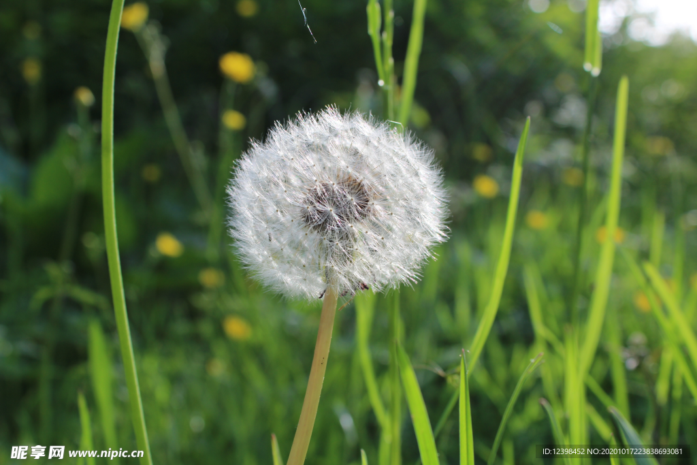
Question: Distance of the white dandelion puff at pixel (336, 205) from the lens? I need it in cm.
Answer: 12.0 centimeters

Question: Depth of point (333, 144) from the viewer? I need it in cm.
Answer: 12.4 centimeters

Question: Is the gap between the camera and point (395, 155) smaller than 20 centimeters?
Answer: yes

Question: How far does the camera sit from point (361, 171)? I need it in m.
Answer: 0.121 meters

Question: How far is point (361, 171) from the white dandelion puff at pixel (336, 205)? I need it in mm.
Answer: 9 millimeters

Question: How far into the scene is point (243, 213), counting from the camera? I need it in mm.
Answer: 122 millimeters

